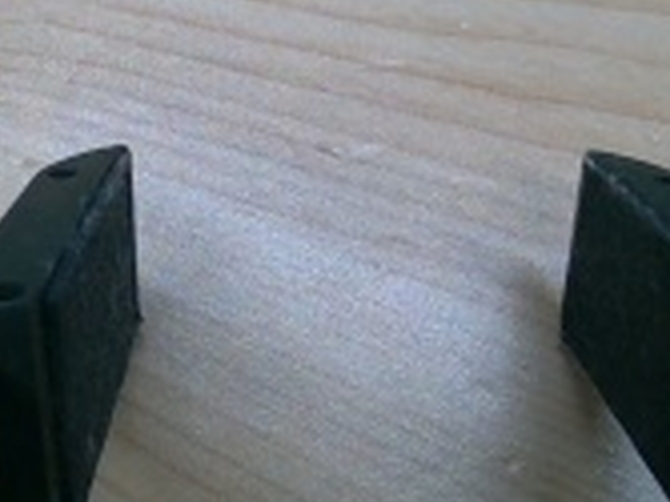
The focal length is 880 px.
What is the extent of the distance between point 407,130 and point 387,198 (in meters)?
0.011

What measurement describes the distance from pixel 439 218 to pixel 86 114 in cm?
5.1

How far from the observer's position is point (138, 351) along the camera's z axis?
10.6 centimetres

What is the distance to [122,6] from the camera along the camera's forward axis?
128mm

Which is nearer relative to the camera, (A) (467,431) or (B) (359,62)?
(A) (467,431)

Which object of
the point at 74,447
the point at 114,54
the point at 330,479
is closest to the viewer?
the point at 74,447

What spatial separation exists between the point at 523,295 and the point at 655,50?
46 mm

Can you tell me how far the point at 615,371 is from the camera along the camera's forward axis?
86mm

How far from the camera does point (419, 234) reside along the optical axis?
0.114 meters

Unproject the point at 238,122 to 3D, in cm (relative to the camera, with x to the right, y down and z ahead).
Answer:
(-1.3, -1.8, 12.0)

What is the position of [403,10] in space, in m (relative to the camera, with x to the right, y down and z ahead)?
(0.010, -0.036, 0.130)

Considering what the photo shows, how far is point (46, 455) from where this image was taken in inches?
2.63

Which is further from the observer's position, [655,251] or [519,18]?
[519,18]

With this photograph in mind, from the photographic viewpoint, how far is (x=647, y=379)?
7.9 centimetres

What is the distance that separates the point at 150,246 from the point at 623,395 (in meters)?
0.059

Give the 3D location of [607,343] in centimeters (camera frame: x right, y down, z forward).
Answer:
(2.7, 0.9, 8.9)

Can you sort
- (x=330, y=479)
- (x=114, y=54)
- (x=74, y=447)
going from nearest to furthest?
1. (x=74, y=447)
2. (x=330, y=479)
3. (x=114, y=54)

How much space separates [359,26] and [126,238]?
5.7 cm

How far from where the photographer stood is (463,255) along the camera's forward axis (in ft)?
0.371

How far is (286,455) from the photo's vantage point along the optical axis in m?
0.101

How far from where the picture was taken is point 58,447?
0.068 metres

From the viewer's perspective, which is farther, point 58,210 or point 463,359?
point 463,359
